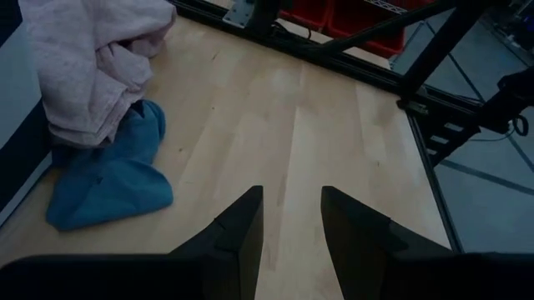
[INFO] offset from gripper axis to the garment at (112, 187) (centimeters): 16.3 left; 6.6 down
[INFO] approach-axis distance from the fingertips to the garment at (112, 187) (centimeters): 13.6
